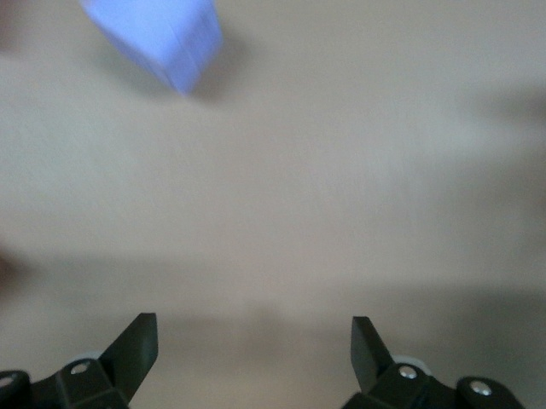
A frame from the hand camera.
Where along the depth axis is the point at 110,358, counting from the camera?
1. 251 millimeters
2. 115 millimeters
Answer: 2
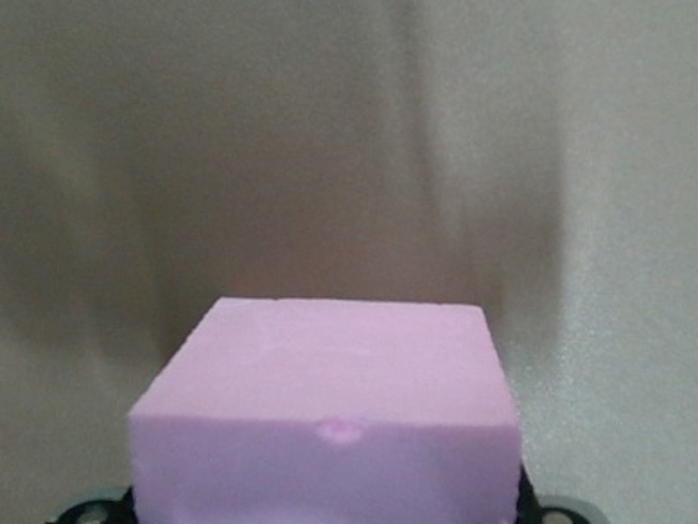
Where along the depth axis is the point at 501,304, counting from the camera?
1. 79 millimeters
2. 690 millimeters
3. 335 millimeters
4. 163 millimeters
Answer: 4
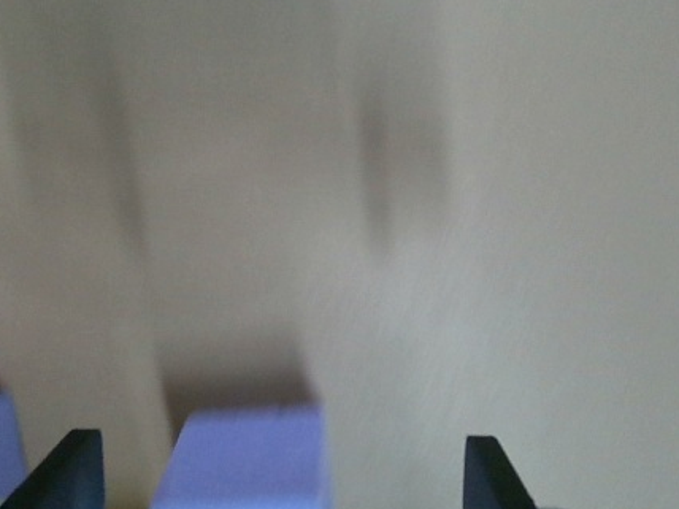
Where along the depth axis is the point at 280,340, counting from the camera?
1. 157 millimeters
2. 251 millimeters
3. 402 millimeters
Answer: 2
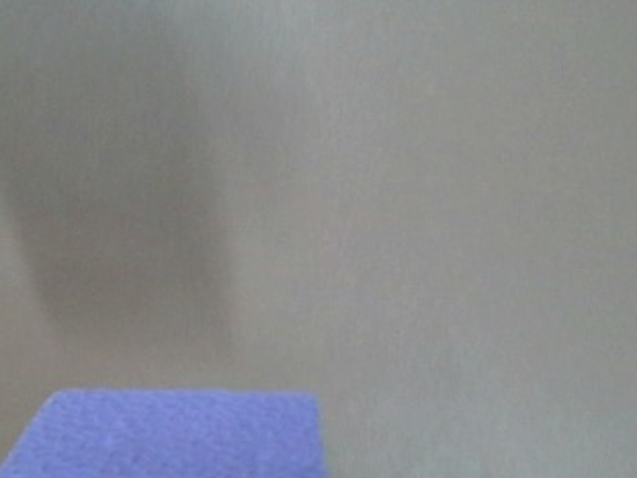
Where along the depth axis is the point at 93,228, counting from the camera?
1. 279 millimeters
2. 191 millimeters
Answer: 1
